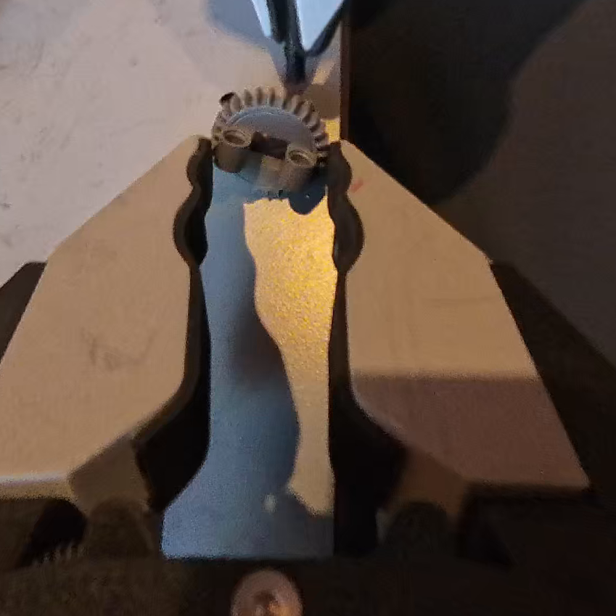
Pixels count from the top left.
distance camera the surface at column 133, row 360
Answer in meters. Around 0.078 meters
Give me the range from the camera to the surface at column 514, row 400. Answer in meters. Around 0.077 meters
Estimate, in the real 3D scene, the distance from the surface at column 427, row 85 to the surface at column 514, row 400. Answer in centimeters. Around 20.5 centimeters
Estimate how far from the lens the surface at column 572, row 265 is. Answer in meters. Around 0.234 meters
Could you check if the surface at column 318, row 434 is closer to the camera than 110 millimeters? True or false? False
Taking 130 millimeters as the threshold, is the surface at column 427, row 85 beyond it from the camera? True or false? True
